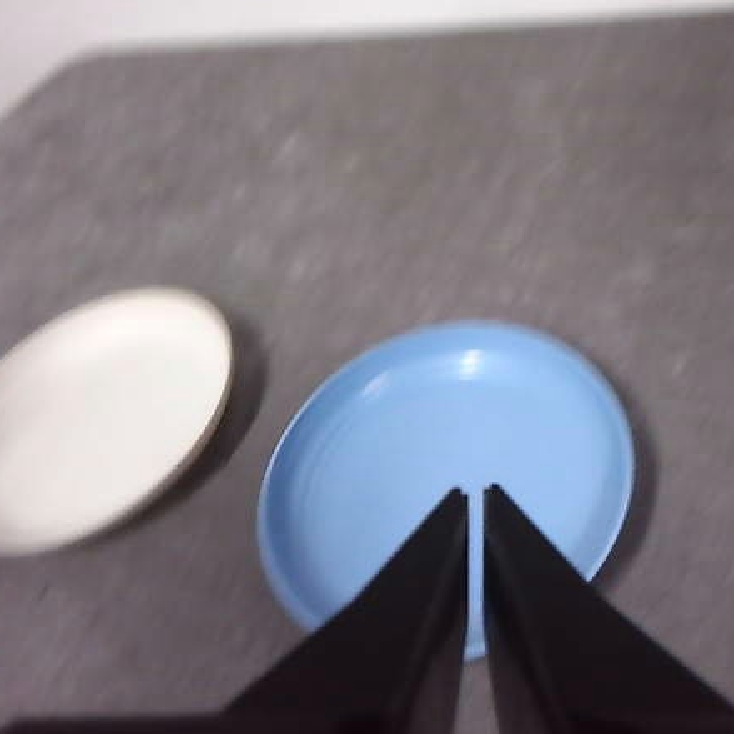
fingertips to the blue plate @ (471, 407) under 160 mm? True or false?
False
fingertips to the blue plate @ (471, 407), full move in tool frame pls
1 mm to the left, 128 mm down, 288 mm forward
